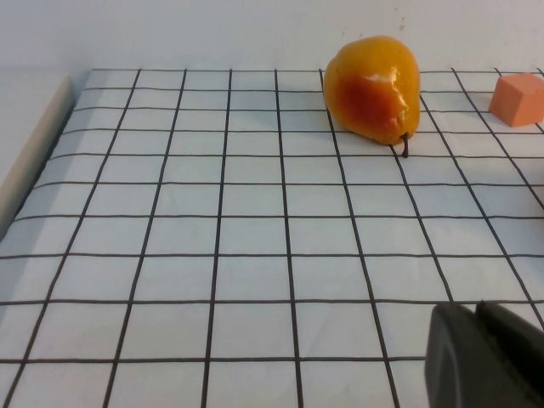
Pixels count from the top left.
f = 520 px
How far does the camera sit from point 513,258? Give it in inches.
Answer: around 14.2 in
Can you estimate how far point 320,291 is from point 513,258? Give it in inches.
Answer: around 5.5 in
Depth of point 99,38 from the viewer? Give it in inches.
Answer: around 22.4 in
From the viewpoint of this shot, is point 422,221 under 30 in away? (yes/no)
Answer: yes
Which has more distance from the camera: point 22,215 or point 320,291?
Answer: point 22,215
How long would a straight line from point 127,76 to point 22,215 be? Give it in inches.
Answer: around 9.4 in
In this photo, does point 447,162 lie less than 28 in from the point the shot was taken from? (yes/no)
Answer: yes
